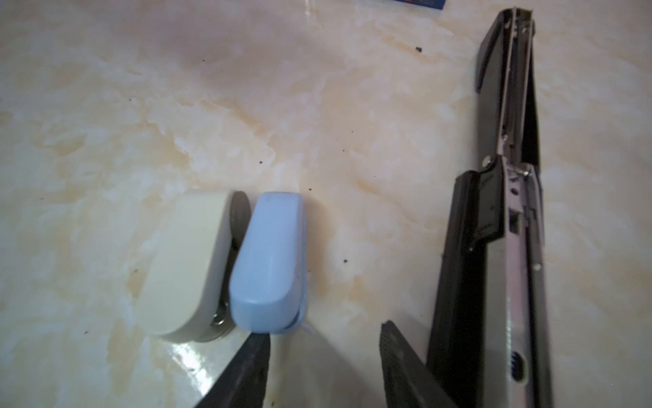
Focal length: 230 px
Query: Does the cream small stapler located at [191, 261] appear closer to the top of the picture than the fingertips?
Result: yes
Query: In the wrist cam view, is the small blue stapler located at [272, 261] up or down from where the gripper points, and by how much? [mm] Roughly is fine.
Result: up 30
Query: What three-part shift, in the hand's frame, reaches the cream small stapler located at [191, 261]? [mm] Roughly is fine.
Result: left 49 / up 31 / forward 7
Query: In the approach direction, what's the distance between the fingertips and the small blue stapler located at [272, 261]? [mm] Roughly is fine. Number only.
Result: 8
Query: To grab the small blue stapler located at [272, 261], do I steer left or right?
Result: left
